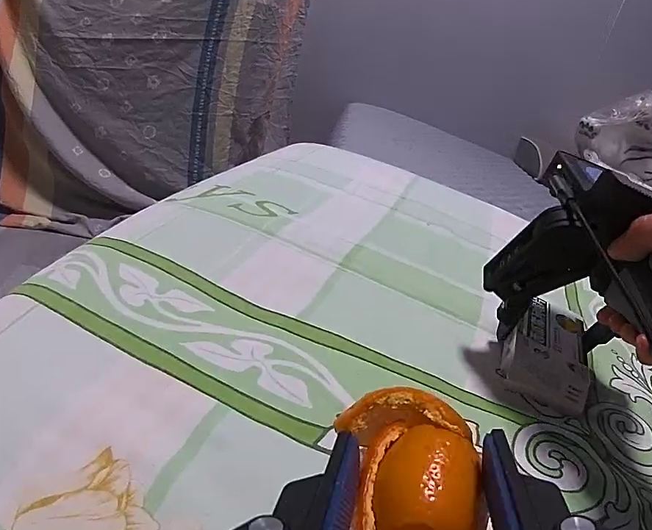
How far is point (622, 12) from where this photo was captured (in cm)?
150.4

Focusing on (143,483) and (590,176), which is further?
(590,176)

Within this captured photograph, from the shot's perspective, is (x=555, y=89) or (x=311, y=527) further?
(x=555, y=89)

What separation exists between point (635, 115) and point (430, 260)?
5.539 ft

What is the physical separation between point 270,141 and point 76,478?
139.1 centimetres

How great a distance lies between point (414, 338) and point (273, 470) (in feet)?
0.507

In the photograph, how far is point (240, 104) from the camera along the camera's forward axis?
52.42 inches

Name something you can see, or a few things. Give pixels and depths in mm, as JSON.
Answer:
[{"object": "orange peel", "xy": [423, 511], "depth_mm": 96}, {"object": "green-patterned bedspread", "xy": [165, 364], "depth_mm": 236}, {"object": "box", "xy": [544, 361], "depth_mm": 289}, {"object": "draped cloth", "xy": [92, 34], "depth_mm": 1182}]

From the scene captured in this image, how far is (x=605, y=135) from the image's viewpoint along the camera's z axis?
1.593m

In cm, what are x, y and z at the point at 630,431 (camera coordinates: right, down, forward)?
(22.5, 12.2, 26.6)

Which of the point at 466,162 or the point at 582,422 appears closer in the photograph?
the point at 582,422

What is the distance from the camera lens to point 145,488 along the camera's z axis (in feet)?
0.552

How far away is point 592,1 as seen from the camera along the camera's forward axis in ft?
4.948

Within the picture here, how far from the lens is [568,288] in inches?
18.13

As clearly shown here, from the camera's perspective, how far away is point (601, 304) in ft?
1.480

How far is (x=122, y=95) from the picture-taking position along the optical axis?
4.221 feet

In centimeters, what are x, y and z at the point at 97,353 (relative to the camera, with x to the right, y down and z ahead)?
(-13.2, 4.4, 23.0)

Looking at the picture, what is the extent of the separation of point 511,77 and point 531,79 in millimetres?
97
